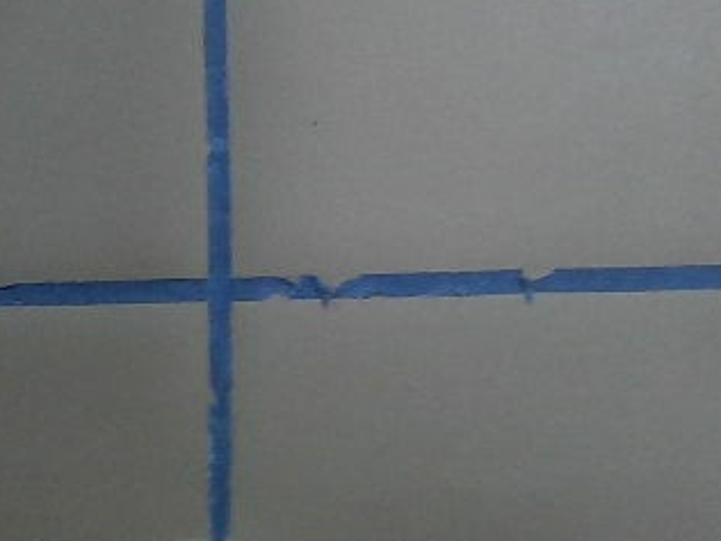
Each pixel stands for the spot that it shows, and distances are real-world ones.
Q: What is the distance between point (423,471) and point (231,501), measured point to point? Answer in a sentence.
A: Point (423,471) and point (231,501) are 0.080 metres apart.
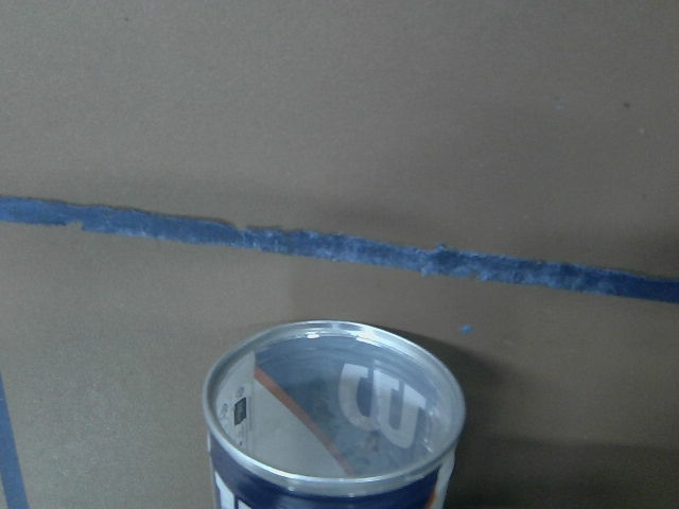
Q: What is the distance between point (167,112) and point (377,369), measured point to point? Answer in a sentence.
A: Point (167,112) and point (377,369) are 0.112 metres apart.
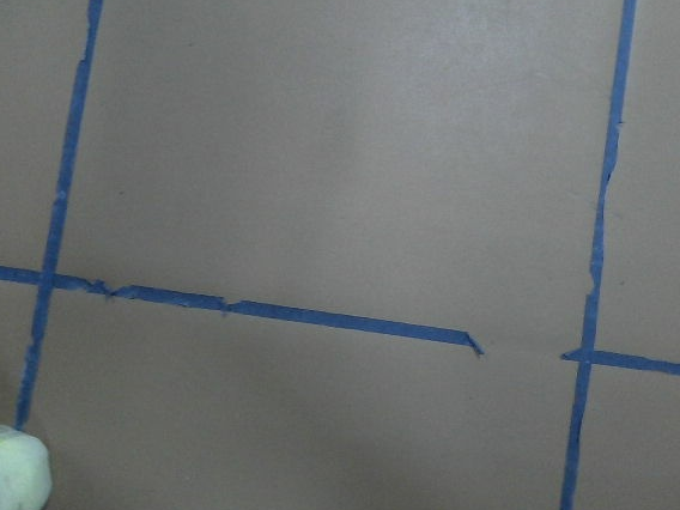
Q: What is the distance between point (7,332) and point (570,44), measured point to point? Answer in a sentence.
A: Point (7,332) and point (570,44) are 0.465 metres apart.
